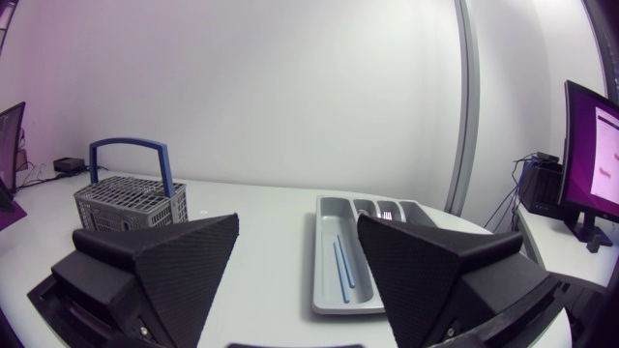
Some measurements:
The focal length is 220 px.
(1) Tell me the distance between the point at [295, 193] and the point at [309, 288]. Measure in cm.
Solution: 40.7 centimeters
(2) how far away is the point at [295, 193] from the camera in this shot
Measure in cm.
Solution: 68.6 centimeters
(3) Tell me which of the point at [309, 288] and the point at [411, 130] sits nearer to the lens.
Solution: The point at [309, 288]
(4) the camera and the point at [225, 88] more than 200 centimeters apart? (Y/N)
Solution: N
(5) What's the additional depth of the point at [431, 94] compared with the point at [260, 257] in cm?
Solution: 39.5 centimeters
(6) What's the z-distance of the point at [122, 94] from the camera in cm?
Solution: 72.0 centimeters
